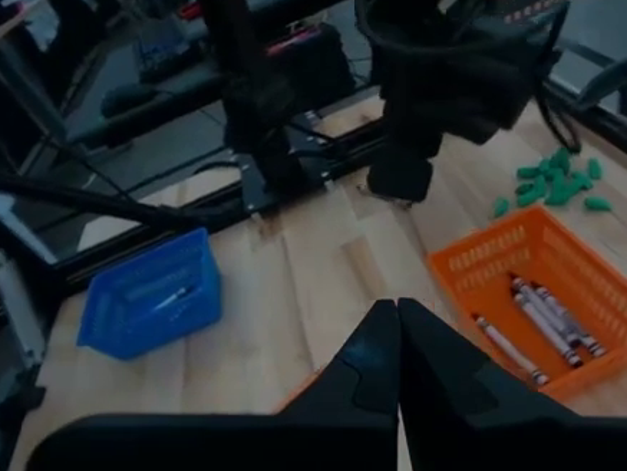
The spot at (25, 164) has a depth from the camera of 319.5 cm.
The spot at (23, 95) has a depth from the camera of 327.0 cm.
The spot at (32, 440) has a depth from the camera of 50.8 cm.
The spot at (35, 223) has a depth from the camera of 250.0 cm.
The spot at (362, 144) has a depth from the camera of 66.1 cm.
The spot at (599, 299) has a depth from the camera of 34.9 cm.
